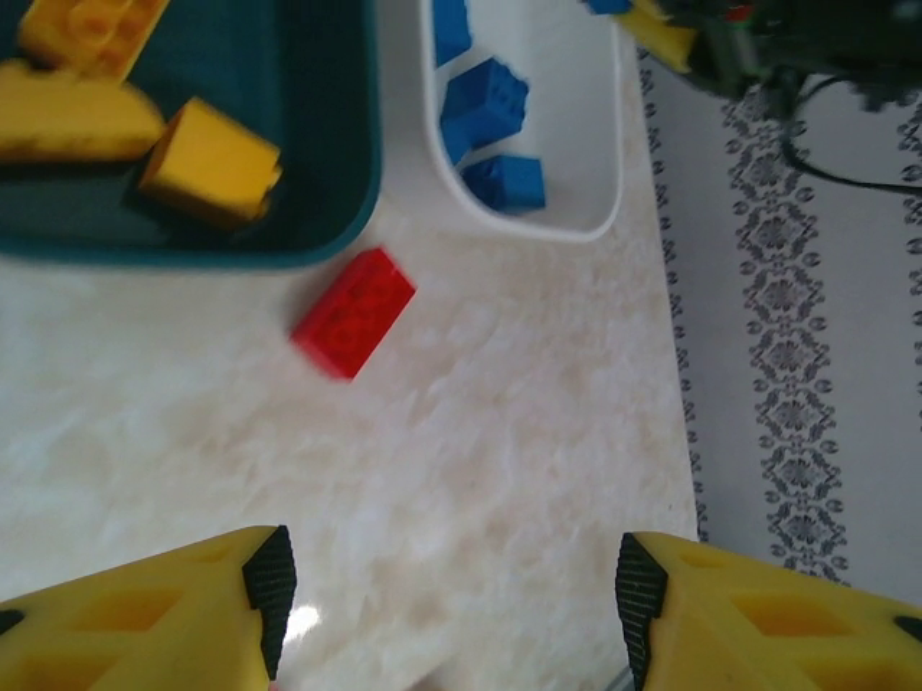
Q1. From this photo, how wide is the red lego (centimetres)?
A1. 3.6

Q2. how long is the red lego actually, not in the image
(in centimetres)
A2. 6.5

Q3. Range to the red lego (centimetres)?
A3. 27.6

Q4. Please estimate how far the dark teal container at (332, 216) lies from the red lego at (353, 311). (in centimetres)
A4. 5.1

Q5. the depth at the dark teal container (centimetres)?
A5. 24.2

